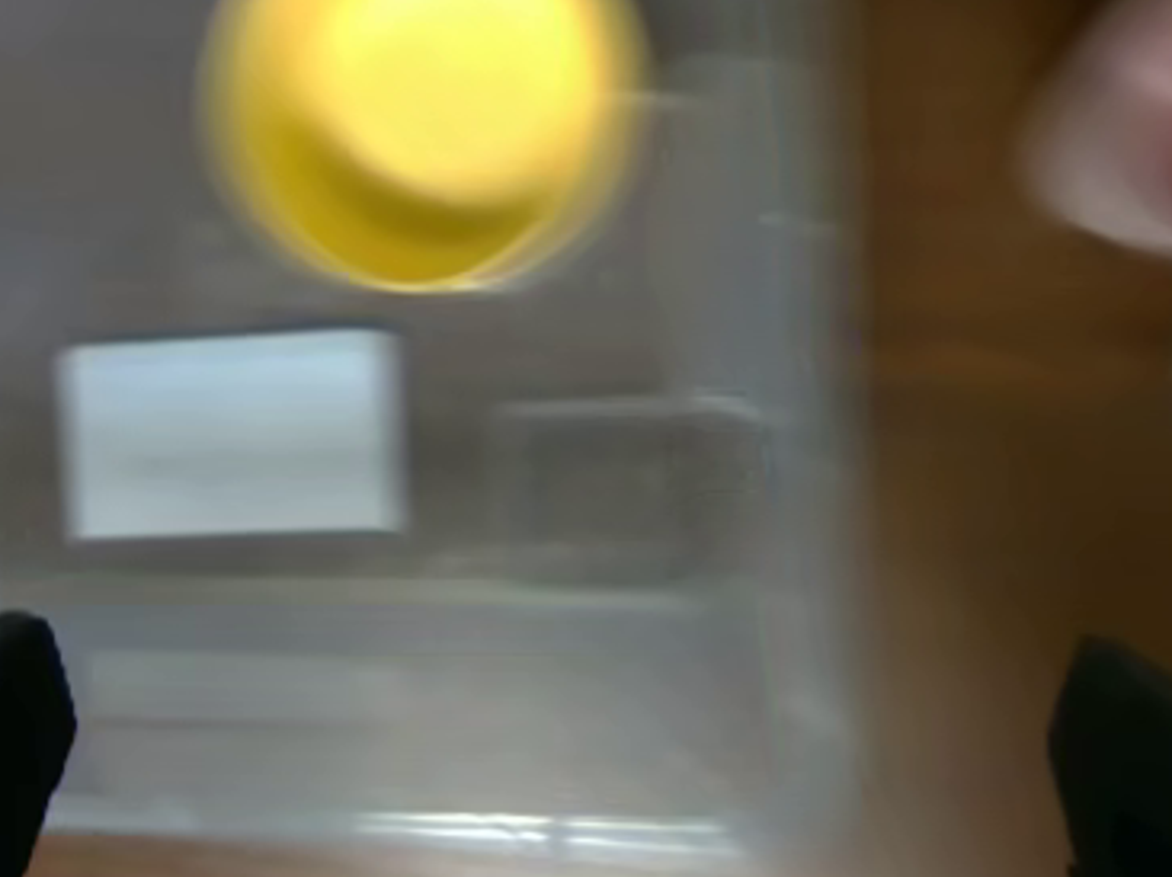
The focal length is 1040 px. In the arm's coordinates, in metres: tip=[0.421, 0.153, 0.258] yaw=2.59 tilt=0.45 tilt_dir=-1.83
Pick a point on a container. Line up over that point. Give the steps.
Container: pixel (414, 539)
Going straight down, the gripper lands at: (652, 432)
Error right in the picture ≈ -0.084 m
Error up in the picture ≈ -0.041 m
Picture right, in the arm's axes = (cos(yaw), sin(yaw)) = (cos(2.59), sin(2.59)) = (-0.852, 0.524)
Picture up, in the arm's axes = (-sin(yaw), cos(yaw)) = (-0.524, -0.852)
Move = error right × picture right + error up × picture up = -0.084 × (-0.852, 0.524) + (-0.041) × (-0.524, -0.852) = (0.093, -0.009) m
Target = tip + move = (0.421, 0.153) + (0.093, -0.009) = (0.514, 0.144) m
Distance to move = √(0.093² + (-0.009)²) = 0.093 m
Lined up before the move (within 0.02 m)? 0.093 ≥ 0.02, so no
